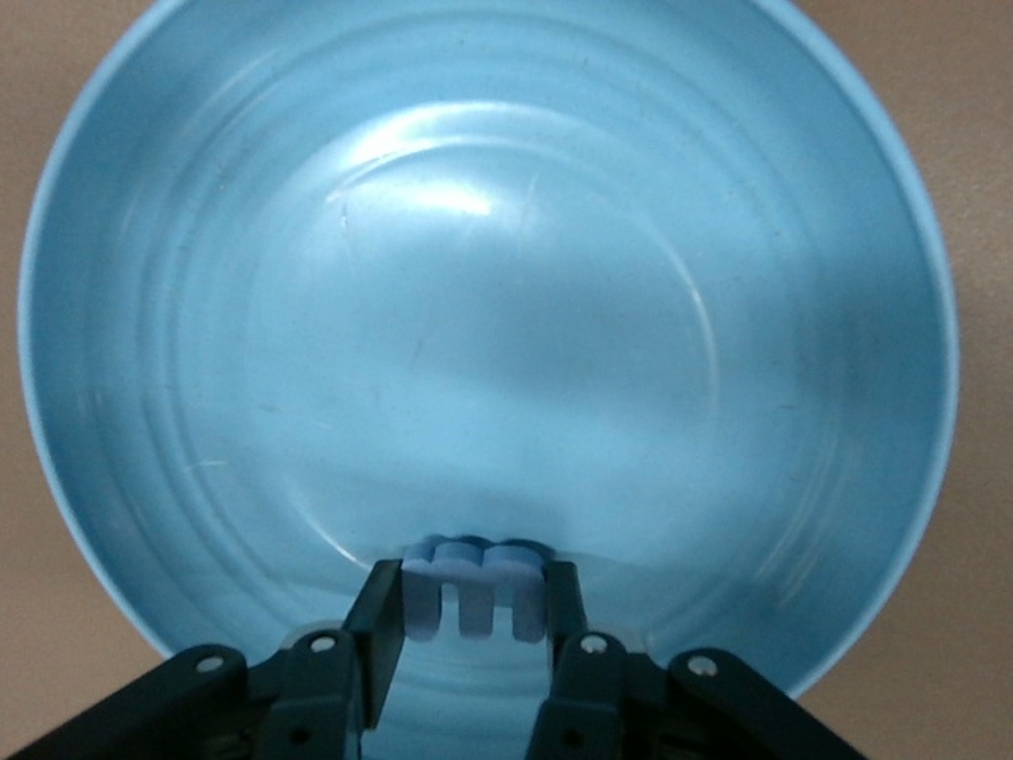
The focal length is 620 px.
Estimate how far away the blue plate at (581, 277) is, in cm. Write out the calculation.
Physical size ~ 19.3 cm
Edges: (21, 346), (956, 346)
Size in pixels = 956 - 21 = 935 px
Distance = focal length * physical size / size in pixels = 620 * 19.3 / 935 = 12.8 cm
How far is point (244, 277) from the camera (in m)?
0.15
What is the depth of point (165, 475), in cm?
15.7
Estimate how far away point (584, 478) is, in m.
0.15
